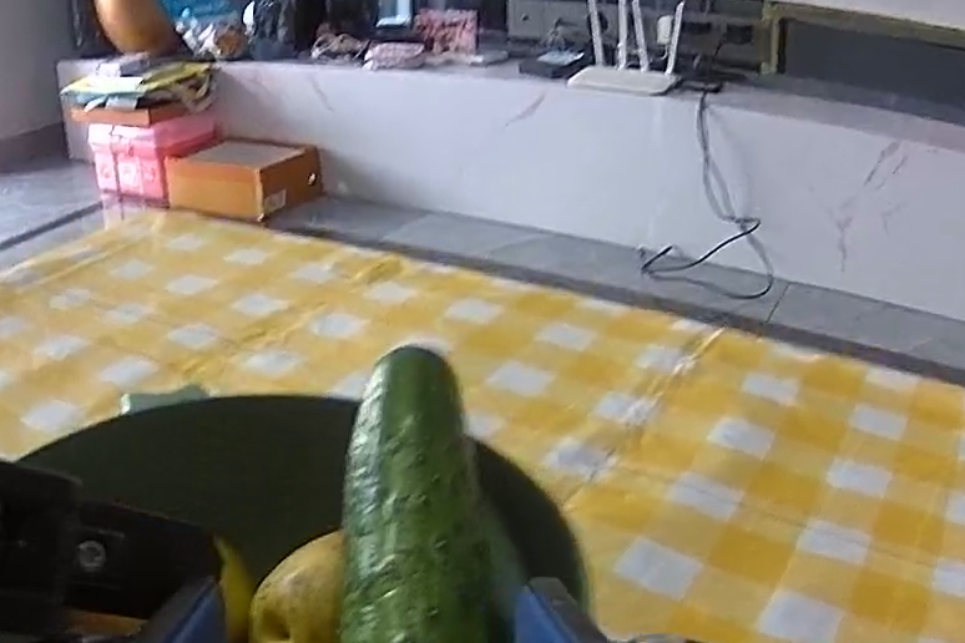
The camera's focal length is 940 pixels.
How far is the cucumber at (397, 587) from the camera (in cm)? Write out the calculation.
True span ~ 3.7 cm
Edge pixels: (344, 587), (488, 587)
Span in pixels = 488 - 344 = 144 px
Depth = focal length * true span / span in pixels = 940 * 3.7 / 144 = 24.2 cm
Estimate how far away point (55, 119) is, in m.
2.810
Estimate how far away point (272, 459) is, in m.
0.335
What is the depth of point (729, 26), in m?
1.732
